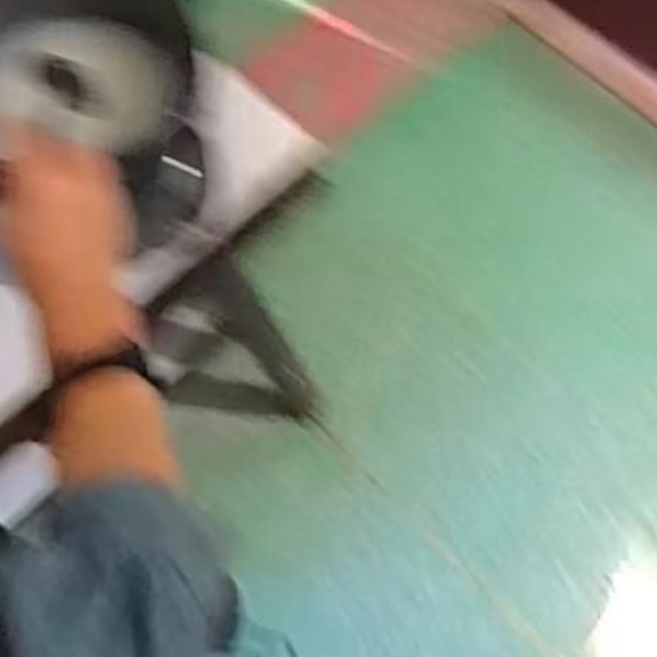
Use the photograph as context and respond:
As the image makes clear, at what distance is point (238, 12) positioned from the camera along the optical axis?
1.71 metres

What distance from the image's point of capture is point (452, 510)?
144.7 cm

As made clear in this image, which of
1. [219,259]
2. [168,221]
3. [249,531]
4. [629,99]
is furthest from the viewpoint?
[629,99]

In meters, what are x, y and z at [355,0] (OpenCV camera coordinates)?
(0.053, -0.652, 1.720)

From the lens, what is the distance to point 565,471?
4.781ft

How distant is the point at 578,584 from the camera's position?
1435mm

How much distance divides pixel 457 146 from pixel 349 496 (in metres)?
0.67

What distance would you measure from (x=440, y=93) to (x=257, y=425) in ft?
2.39

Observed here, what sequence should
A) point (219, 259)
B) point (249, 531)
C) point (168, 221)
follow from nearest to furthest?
1. point (168, 221)
2. point (219, 259)
3. point (249, 531)

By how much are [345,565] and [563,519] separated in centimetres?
35.4

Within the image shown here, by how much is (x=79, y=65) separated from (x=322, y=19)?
109.1cm

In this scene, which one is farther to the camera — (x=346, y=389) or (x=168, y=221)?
(x=346, y=389)

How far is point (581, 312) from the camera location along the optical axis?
156.1 centimetres

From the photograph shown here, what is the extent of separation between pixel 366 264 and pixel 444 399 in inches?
11.07

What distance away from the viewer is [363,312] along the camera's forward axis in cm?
153.9

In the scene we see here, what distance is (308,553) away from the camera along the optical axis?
1392 mm

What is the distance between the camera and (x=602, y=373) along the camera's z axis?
5.012 feet

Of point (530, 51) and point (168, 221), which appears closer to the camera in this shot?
point (168, 221)

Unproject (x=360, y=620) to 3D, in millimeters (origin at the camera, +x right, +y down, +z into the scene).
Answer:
(46, 422, 1369)

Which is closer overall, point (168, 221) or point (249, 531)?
point (168, 221)

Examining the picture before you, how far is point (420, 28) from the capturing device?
1.72 meters

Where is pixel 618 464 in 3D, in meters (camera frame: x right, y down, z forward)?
(0.460, 0.211, 1.467)

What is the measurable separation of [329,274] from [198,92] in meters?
0.68
